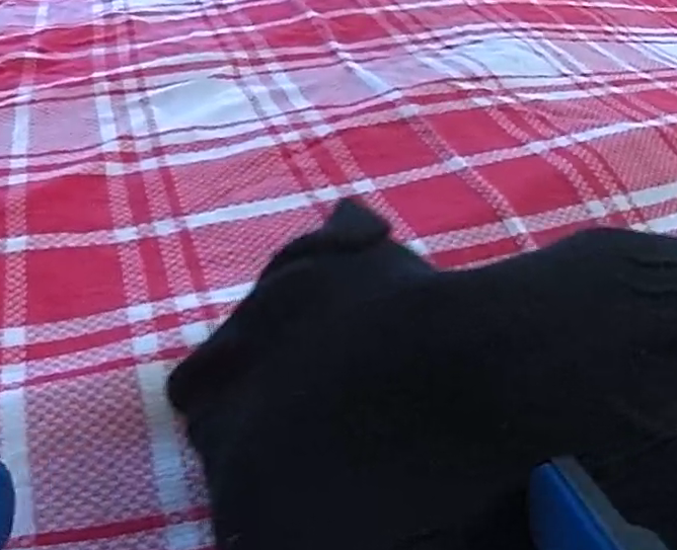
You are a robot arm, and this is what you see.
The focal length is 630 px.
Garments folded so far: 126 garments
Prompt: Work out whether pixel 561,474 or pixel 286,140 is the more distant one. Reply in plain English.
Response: I think pixel 286,140.

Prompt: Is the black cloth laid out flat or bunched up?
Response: The black cloth is bunched up.

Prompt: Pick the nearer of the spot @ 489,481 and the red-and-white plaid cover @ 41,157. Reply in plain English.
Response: The closer one is the spot @ 489,481.

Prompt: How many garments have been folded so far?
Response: So far, 126 garments have been folded.

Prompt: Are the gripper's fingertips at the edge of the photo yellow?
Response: No, the parts of the gripper in view are blue.

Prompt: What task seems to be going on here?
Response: handling a black cloth item

